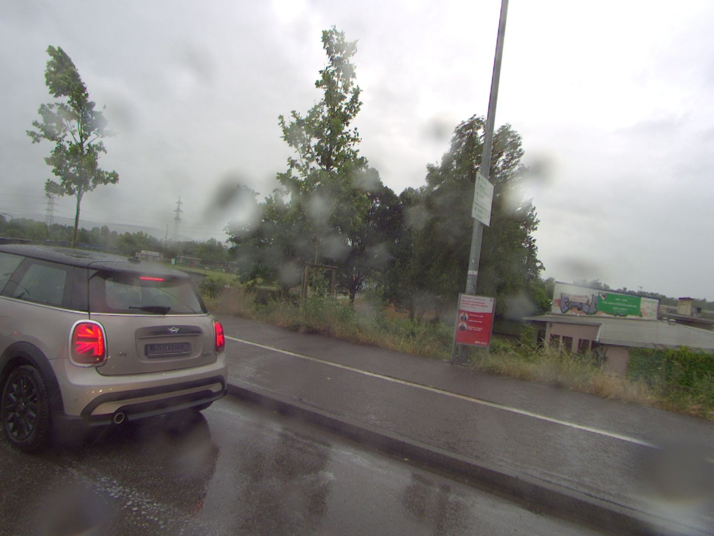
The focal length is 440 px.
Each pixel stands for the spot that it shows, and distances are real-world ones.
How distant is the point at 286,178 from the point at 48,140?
11.8 metres

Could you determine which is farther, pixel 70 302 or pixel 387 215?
pixel 387 215

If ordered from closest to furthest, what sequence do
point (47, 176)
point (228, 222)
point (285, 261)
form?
point (47, 176)
point (228, 222)
point (285, 261)

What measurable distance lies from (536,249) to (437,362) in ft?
166

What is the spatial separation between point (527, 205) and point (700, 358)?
18.9 meters

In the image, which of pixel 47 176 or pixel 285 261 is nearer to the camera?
pixel 47 176

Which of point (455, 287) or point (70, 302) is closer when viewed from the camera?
point (70, 302)

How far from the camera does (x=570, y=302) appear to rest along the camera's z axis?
51.9 metres

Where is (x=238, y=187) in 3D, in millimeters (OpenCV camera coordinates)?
(-11774, -7661, 43608)

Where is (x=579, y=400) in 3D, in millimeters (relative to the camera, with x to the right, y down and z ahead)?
(3296, 1888, 6604)

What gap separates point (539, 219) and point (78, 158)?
48236 mm

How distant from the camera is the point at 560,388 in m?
7.10

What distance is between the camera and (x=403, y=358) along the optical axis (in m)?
8.01

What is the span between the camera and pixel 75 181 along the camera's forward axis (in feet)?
54.9

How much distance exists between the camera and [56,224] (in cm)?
2073

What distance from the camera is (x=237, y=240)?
42857 millimetres

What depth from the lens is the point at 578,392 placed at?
7050 mm

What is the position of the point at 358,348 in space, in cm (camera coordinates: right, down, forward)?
(2, 149, 846)

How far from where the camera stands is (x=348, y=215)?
11.0 metres

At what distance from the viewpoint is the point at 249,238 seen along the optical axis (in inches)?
1672

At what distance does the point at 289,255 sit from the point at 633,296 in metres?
37.5

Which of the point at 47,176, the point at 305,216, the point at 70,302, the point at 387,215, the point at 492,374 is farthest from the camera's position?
the point at 387,215

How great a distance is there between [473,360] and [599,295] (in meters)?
49.6
